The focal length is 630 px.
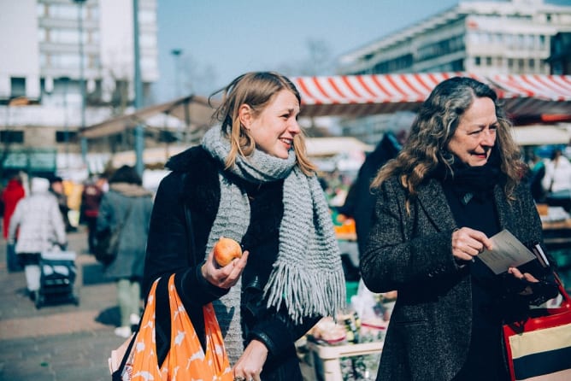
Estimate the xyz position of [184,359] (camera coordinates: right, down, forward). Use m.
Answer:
(-0.31, 0.52, 1.93)

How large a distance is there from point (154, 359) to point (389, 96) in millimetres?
7952

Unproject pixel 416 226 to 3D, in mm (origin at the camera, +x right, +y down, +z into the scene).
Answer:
(493, 137, 2363)

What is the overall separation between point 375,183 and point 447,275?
1.58 ft

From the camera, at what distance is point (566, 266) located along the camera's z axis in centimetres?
751

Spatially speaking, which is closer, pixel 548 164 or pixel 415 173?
pixel 415 173

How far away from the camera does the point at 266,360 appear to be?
2084mm

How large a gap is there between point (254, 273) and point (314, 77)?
7980mm

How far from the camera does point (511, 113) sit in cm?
935

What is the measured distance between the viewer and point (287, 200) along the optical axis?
2264mm

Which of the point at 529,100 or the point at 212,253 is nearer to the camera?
the point at 212,253

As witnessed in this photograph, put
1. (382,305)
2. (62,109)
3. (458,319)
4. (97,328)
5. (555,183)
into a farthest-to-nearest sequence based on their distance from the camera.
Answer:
(62,109)
(555,183)
(97,328)
(382,305)
(458,319)

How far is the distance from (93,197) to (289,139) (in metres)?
13.3

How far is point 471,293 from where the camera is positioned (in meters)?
2.24

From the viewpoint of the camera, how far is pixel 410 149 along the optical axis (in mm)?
2525

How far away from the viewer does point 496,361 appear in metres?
2.25

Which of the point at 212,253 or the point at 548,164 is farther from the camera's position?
the point at 548,164

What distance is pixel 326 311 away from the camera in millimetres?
2285

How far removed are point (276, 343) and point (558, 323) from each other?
109 cm

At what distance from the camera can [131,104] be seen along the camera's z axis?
63531mm

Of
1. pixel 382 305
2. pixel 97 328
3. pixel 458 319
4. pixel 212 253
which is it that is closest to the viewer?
pixel 212 253

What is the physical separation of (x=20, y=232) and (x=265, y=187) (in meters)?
8.08

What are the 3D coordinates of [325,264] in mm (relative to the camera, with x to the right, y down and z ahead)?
(148, 275, 2334)
